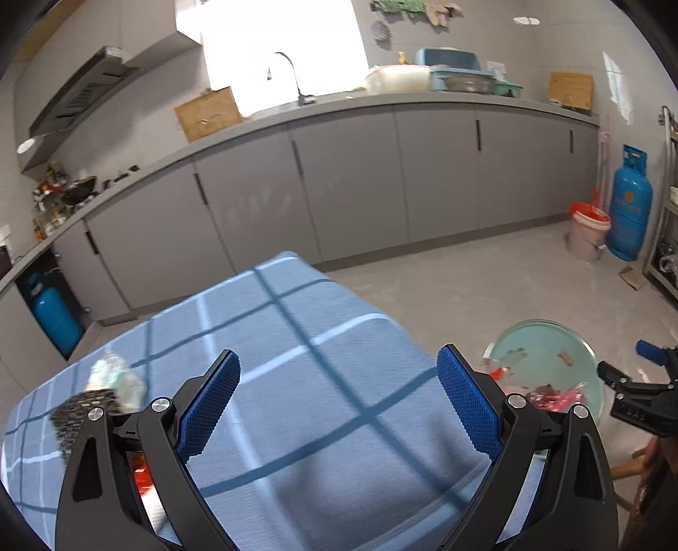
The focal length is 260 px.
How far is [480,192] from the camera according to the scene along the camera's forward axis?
1.111 m

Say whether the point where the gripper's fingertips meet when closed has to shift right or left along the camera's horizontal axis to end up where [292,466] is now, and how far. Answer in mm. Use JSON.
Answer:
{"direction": "left", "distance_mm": 34}

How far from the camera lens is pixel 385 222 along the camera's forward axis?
1161 mm

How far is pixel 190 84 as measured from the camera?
1.091m

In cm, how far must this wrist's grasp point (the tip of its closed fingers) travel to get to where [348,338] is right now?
14.5

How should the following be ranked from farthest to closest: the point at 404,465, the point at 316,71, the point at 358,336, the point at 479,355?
the point at 316,71 > the point at 479,355 > the point at 358,336 > the point at 404,465

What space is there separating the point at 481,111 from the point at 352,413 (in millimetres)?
1286

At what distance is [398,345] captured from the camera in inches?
9.94

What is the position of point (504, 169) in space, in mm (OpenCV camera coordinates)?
(860, -553, 1049)

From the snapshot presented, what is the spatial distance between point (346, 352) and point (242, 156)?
956 mm

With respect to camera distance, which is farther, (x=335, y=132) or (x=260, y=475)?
(x=335, y=132)

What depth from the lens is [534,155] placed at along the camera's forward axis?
1.002 metres

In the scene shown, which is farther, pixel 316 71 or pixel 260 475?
pixel 316 71

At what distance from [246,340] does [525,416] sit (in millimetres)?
292

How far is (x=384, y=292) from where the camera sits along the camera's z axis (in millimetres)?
1101

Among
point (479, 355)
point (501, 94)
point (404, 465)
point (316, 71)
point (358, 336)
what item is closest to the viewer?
point (404, 465)

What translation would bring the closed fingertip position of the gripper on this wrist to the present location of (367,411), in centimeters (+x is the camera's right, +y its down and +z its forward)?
(2.6, 7.6, 6.7)

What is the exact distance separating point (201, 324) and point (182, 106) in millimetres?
1368

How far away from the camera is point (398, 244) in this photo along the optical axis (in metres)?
1.231

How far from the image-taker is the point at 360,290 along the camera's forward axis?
3.754ft

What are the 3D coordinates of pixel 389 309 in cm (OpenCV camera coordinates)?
(21.0, 12.3, 101.1)

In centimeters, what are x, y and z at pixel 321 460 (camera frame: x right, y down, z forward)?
(-1.1, 14.2, 16.7)

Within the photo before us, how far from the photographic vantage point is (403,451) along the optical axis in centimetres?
16.0

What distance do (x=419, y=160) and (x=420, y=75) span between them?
401 millimetres

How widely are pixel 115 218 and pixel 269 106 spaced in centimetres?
107.1

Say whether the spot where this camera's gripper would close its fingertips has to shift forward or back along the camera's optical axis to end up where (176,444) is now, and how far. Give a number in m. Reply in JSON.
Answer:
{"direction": "back", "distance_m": 0.078}

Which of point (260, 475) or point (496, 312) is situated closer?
point (260, 475)
